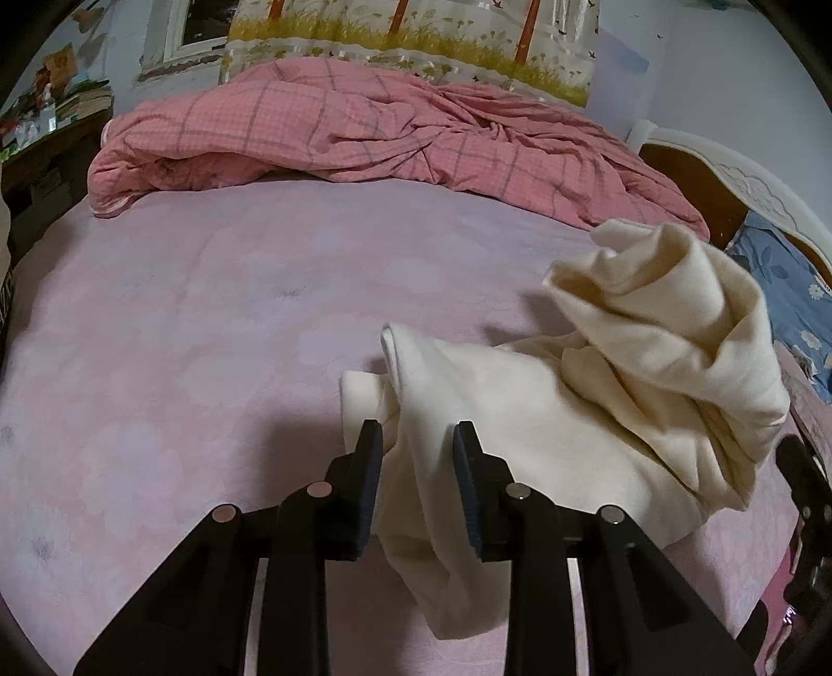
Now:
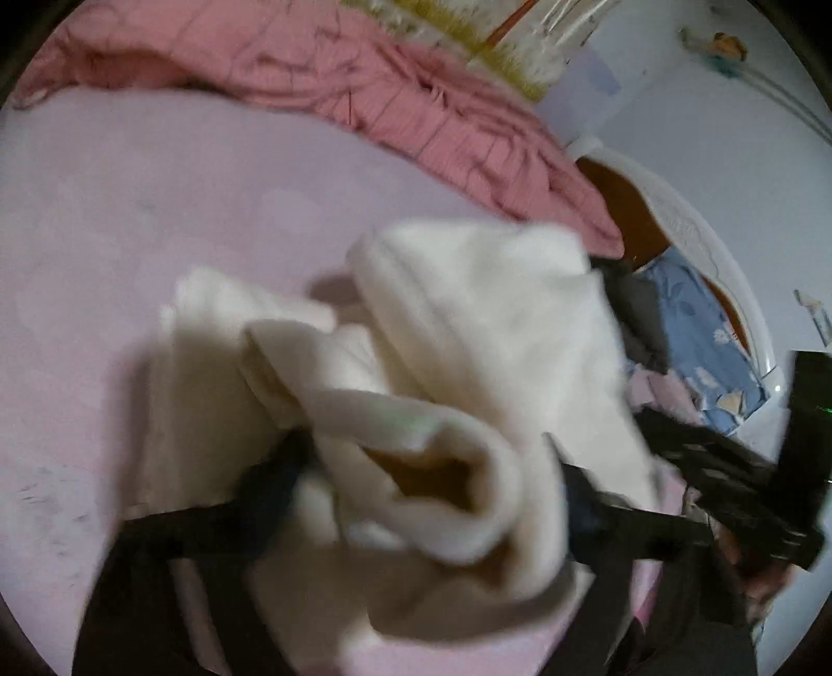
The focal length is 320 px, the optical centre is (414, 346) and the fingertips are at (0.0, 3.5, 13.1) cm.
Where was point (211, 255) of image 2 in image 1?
[361, 325]
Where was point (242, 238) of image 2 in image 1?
[383, 306]
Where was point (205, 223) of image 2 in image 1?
[344, 299]
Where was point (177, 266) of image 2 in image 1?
[332, 339]
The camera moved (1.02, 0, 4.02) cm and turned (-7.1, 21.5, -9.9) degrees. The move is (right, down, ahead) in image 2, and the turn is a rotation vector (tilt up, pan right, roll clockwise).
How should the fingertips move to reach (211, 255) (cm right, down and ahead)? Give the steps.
Same point in image 1: (361, 325)
Lens distortion: too large to triangulate
Estimated depth ≈ 17.5 cm
Right of the camera ≈ -13.5 cm
Down from the camera ≈ -6.1 cm
Offset = (right, down, depth) - fingertips = (-13.5, -6.1, 17.5) - (0.0, 3.5, 13.1) = (-13.5, -9.6, 4.4) cm
Between the fingers? no
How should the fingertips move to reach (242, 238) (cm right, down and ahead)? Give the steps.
Same point in image 1: (383, 306)
Lens distortion: too large to triangulate
Estimated depth ≈ 20.1 cm
Right of the camera ≈ -12.6 cm
Down from the camera ≈ -8.0 cm
Offset = (right, down, depth) - fingertips = (-12.6, -8.0, 20.1) - (0.0, 3.5, 13.1) = (-12.6, -11.5, 7.0) cm
Between the fingers? no
